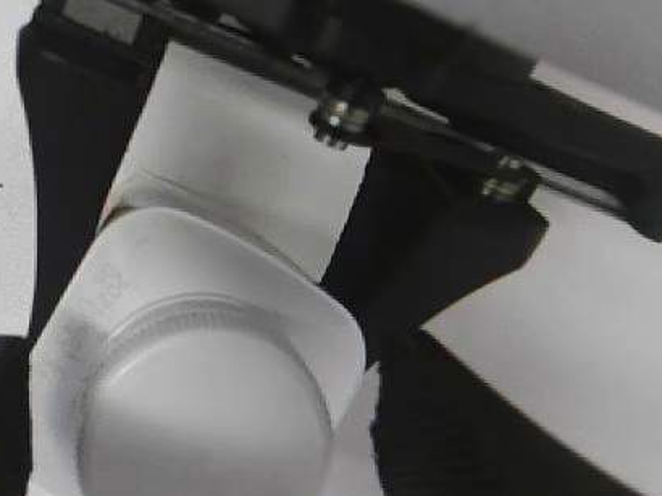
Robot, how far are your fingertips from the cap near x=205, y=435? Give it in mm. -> 14 mm away.
